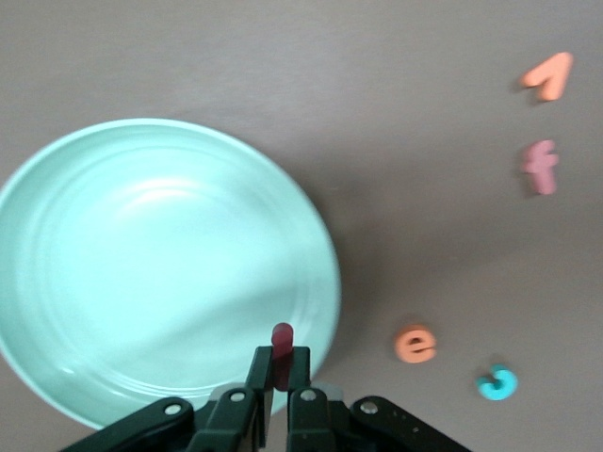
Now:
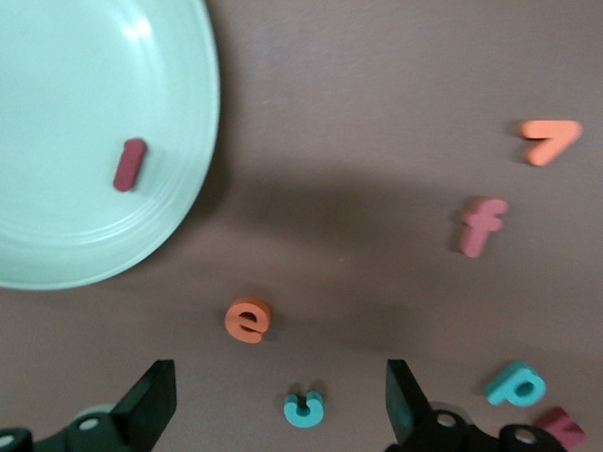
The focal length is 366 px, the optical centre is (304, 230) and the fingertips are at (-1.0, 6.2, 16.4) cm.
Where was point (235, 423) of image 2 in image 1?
[450, 426]
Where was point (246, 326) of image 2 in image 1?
[417, 349]
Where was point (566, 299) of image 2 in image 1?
out of view
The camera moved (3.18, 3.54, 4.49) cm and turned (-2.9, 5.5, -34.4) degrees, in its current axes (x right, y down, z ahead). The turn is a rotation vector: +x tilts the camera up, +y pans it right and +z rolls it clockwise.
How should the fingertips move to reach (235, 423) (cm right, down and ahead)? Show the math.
Match in image 1: (450, 426)
Lens distortion: small
Without the rotation = (450, 426) rotated by (2.9, -5.5, 34.4) degrees = (286, 436)
Shift in x = 286 - 235 = 51 px
Pixels from centre = 286 - 304 = -18 px
Depth = (focal length · move right - pixels from centre · move ahead) / shift = (366 · 3.18 - (-18) · 4.49) / 51 = (1163.88 - (-80.82)) / 51 = 1244.7 / 51 = 24.4 cm
Right of the camera = (x - centre x) · depth / focal length = (235 - 304) · 24.4 / 366 = -4.6 cm
Down from the camera = (y - centre y) · depth / focal length = (423 - 230) · 24.4 / 366 = 12.9 cm
From the fingertips = (right, down, depth) - fingertips = (-4.6, 12.9, 24.4) - (-1.0, 6.2, 16.4) = (-3.6, 6.7, 8.0) cm
Between the fingers? no
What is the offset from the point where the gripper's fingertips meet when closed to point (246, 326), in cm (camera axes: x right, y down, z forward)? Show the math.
Match in image 1: (417, 349)
Lens distortion: small
Without the rotation = (417, 349) rotated by (2.9, -5.5, 34.4) degrees = (302, 360)
Shift in x = 302 - 246 = 56 px
Pixels from centre = 302 - 304 = -2 px
Depth = (focal length · move right - pixels from centre · move ahead) / shift = (366 · 3.18 - (-2) · 4.49) / 56 = (1163.88 - (-8.98)) / 56 = 1172.86 / 56 = 20.9 cm
Right of the camera = (x - centre x) · depth / focal length = (246 - 304) · 20.9 / 366 = -3.3 cm
Down from the camera = (y - centre y) · depth / focal length = (326 - 230) · 20.9 / 366 = 5.5 cm
From the fingertips = (right, down, depth) - fingertips = (-3.3, 5.5, 20.9) - (-1.0, 6.2, 16.4) = (-2.3, -0.7, 4.5) cm
Between the fingers? no
